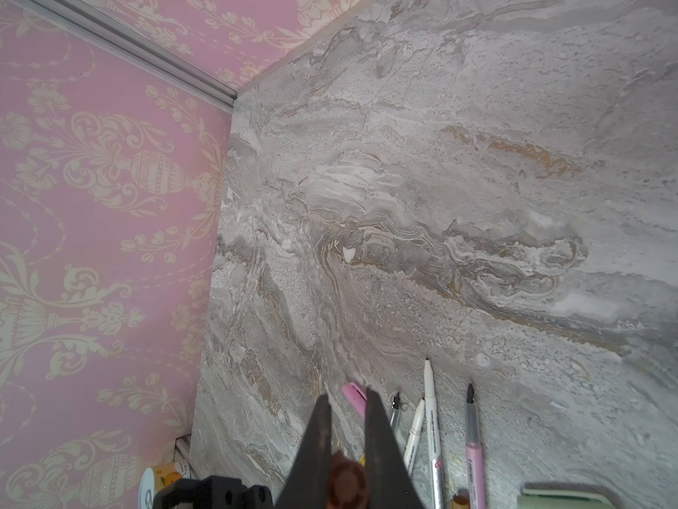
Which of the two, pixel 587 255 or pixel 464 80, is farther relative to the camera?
pixel 464 80

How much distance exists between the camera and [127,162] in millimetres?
555

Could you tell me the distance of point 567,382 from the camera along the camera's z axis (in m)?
0.198

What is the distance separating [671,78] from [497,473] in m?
0.284

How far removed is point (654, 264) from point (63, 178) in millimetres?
751

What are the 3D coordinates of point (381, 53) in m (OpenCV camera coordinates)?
(0.053, -0.236, 0.351)

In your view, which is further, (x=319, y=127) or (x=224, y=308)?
(x=224, y=308)

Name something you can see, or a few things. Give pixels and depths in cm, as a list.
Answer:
- pink pen [474,458]: 22.4 cm

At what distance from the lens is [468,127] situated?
265 millimetres

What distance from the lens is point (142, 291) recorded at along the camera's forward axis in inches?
22.87

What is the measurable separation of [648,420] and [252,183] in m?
0.549

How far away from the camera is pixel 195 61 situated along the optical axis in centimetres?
59.4

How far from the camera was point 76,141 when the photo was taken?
50.4cm

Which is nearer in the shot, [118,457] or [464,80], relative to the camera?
[464,80]

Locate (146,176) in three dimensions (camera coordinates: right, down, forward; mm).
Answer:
(-387, -147, 580)

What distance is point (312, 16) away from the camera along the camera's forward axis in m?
0.449

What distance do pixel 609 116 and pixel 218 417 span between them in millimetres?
637

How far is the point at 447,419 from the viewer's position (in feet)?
0.821
